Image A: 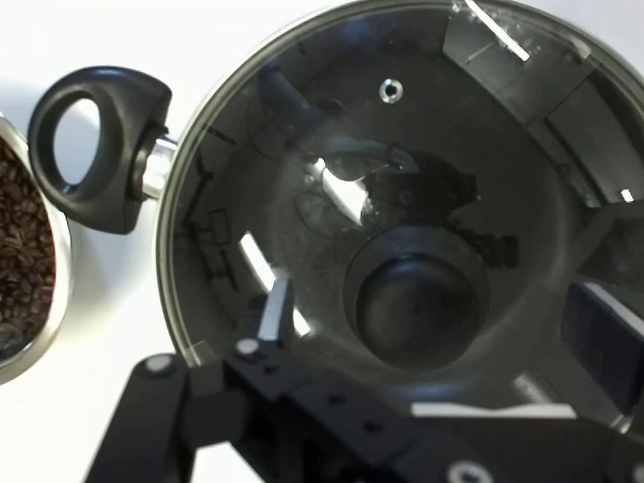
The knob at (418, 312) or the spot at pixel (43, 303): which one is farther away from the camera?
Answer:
the spot at pixel (43, 303)
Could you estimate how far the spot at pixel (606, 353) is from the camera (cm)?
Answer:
13 centimeters
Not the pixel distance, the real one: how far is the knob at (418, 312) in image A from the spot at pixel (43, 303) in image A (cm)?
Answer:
29 centimeters
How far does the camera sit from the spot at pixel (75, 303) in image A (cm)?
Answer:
37 centimeters
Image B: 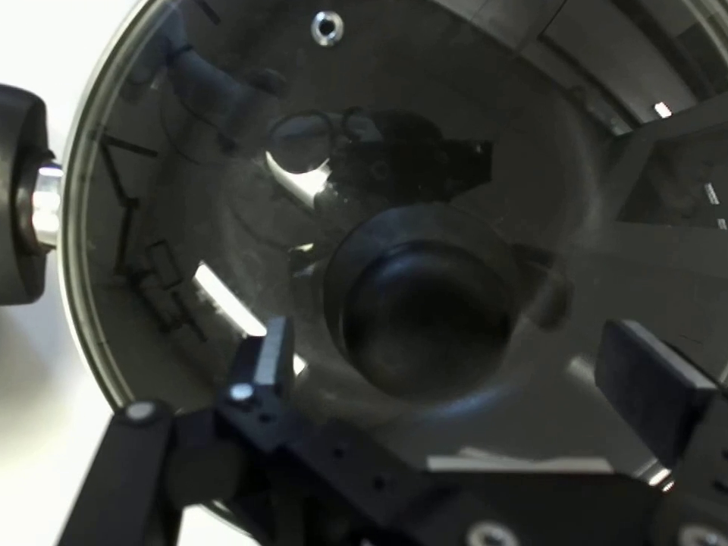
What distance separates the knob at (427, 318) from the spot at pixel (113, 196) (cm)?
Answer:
13 centimeters
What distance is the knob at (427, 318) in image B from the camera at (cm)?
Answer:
14 centimeters
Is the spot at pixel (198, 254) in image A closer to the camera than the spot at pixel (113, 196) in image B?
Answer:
no
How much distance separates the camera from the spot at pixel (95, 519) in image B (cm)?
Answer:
8 centimeters
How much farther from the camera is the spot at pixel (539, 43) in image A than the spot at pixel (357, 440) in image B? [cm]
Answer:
10 centimeters
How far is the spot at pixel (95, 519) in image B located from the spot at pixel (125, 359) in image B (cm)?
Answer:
15 centimeters
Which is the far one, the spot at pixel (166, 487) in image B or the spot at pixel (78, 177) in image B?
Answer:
the spot at pixel (78, 177) in image B
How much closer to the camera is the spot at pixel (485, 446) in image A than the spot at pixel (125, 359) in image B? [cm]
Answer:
13 centimeters
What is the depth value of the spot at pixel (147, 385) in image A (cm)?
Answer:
10 centimeters
